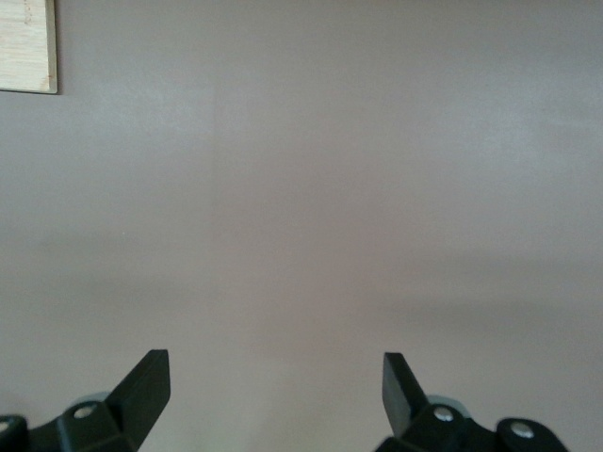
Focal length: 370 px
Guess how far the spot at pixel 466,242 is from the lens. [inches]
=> In this image, the depth of the spot at pixel 466,242 is roughly 21.6 inches.
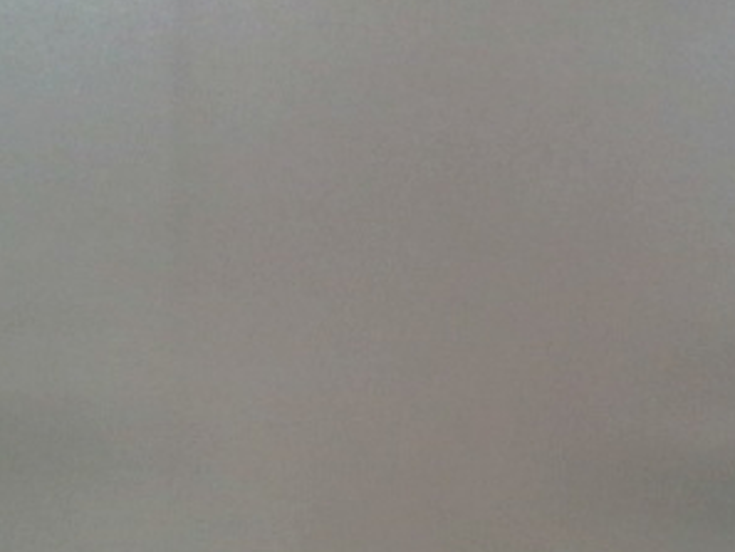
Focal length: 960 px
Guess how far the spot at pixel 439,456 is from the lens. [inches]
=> In this image, the depth of the spot at pixel 439,456 is roughly 22.6 inches.
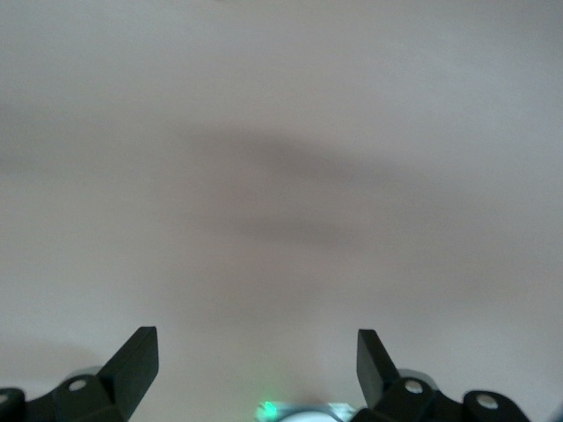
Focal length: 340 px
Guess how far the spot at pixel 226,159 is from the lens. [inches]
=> In this image, the depth of the spot at pixel 226,159 is roughly 17.2 inches.
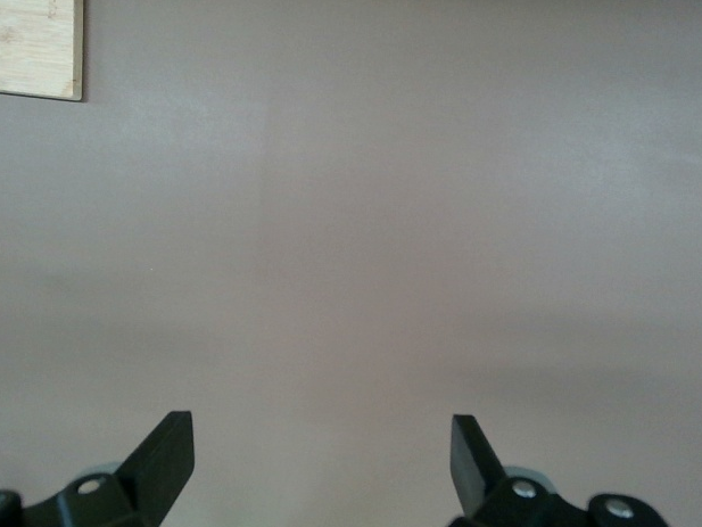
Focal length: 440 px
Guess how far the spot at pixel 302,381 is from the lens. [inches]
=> In this image, the depth of the spot at pixel 302,381 is roughly 23.4 inches.
